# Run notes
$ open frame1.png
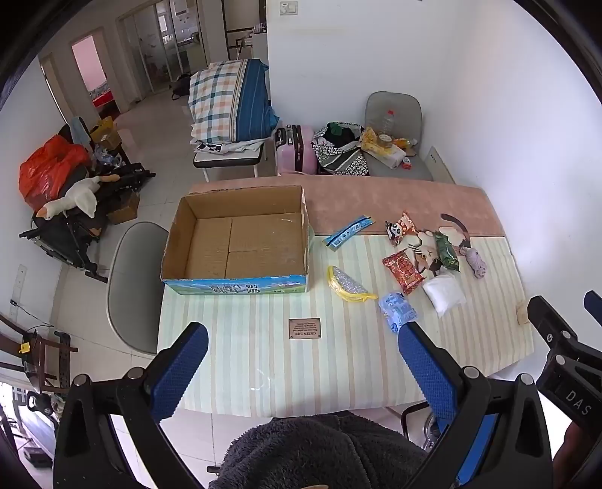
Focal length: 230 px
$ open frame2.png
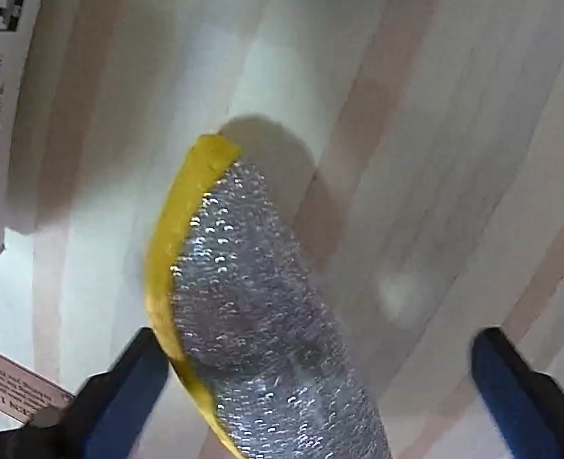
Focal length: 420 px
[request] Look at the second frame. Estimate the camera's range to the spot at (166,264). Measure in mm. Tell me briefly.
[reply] 90 mm, roughly.
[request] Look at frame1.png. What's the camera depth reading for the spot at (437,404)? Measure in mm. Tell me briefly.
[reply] 69 mm from the camera.
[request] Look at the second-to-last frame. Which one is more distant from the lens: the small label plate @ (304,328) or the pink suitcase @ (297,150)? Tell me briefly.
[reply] The pink suitcase is more distant.
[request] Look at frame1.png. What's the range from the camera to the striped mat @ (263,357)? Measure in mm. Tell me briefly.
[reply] It's 479 mm away.
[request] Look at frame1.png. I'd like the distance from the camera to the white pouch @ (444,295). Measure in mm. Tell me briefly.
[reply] It's roughly 500 mm from the lens.
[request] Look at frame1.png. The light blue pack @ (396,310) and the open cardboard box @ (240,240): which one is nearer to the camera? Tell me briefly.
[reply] The light blue pack is the nearer one.
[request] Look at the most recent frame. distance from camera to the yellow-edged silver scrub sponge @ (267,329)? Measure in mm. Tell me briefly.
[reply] Approximately 94 mm.
